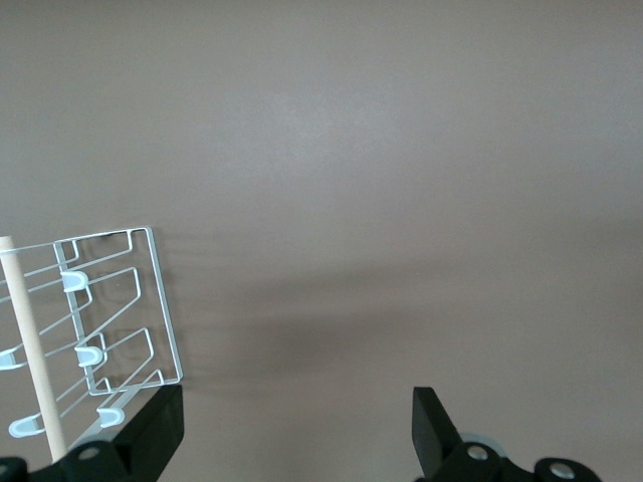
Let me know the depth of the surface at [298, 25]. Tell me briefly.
The distance between the lens and the surface at [298, 25] is 0.494 m.
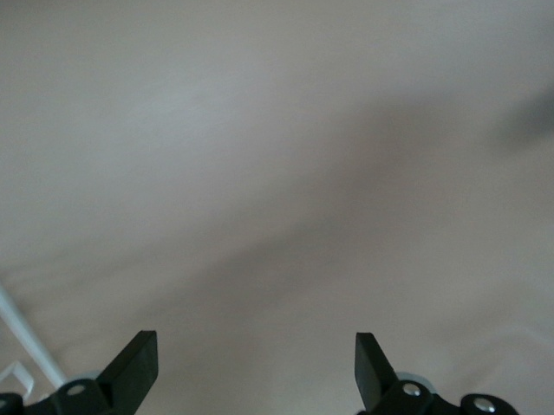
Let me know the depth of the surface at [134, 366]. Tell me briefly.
The distance between the lens and the surface at [134, 366] is 0.126 m.
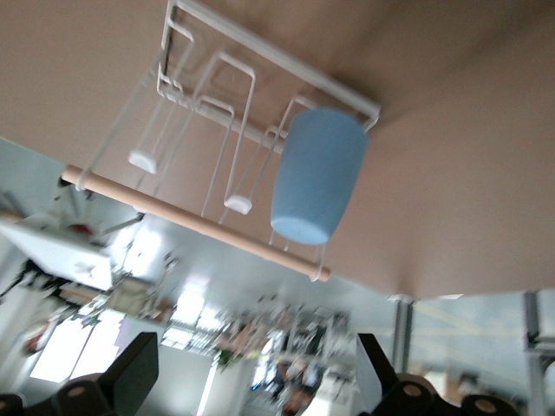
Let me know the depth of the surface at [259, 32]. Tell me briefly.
The distance between the lens and the surface at [259, 32] is 0.299 m.
